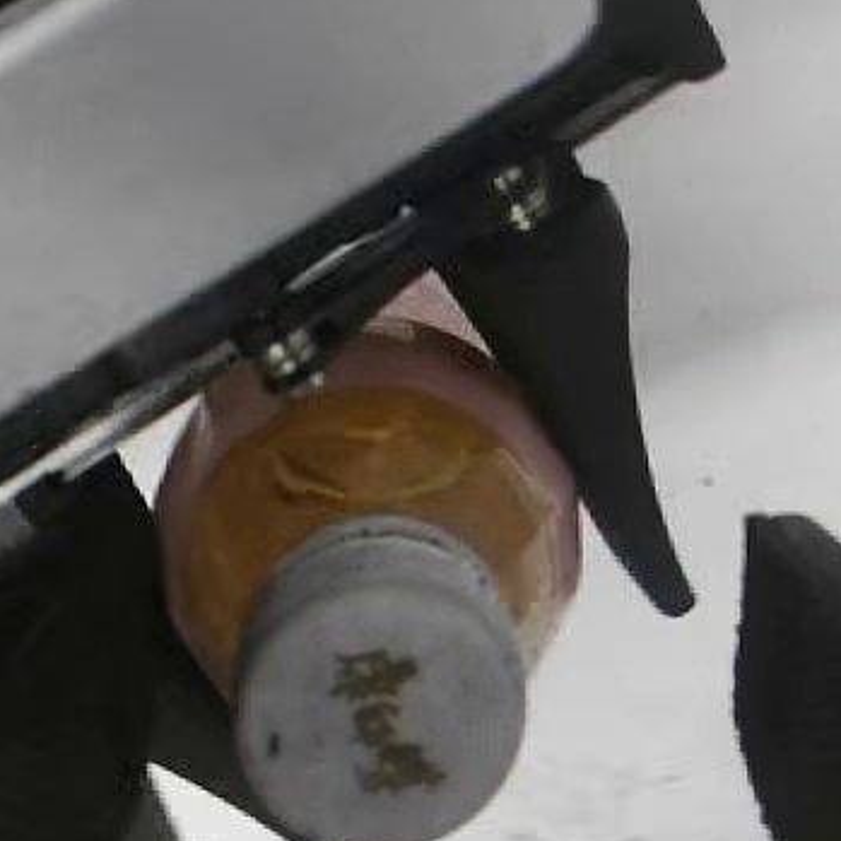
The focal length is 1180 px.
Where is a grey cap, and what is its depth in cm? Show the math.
Pixel: (381, 663)
Edges: (239, 683), (524, 683)
Size in pixels = 524 - 239 = 285 px
True size ≈ 2.8 cm
Depth = focal length * true size / size in pixels = 1180 * 2.8 / 285 = 11.6 cm
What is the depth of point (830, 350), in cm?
34.4
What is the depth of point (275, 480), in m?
0.15
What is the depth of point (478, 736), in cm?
11.9
